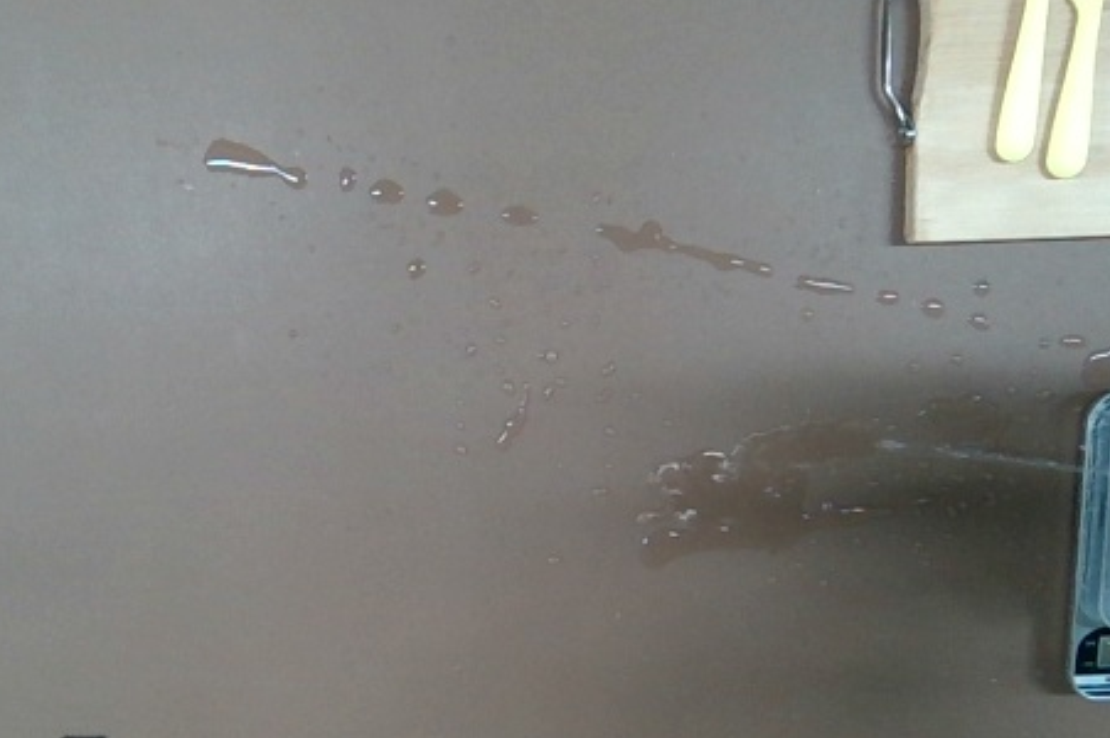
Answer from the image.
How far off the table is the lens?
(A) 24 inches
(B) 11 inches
(A)

